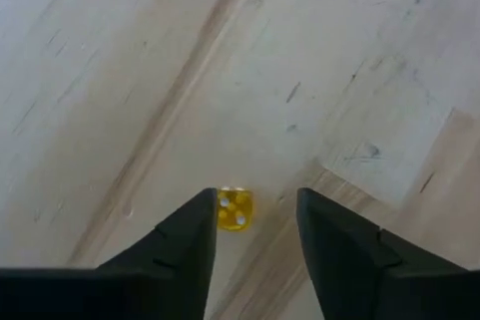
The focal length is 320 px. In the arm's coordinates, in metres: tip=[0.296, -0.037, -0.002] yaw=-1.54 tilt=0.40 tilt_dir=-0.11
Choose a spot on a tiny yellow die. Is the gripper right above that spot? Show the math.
Tiny yellow die: at (234, 196)
Spot straight below the gripper: (254, 195)
Gap right in the picture ≈ -0.008 m
Gap up in the picture ≈ 0.000 m
Picture right, in the arm's axes = (cos(yaw), sin(yaw)) = (cos(-1.54), sin(-1.54)) = (0.031, -1.000)
Picture up, in the arm's axes = (-sin(yaw), cos(yaw)) = (1.000, 0.031)
Move = gap right × picture right + gap up × picture up = -0.008 × (0.031, -1.000) + 0.000 × (1.000, 0.031) = (0.000, 0.008) m
Target = tip + move = (0.296, -0.037) + (0.000, 0.008) = (0.296, -0.029) m
Length of the move = √(0.000² + 0.008²) = 0.008 m
Lined up (within 0.02 m)? 0.008 < 0.02, so yes
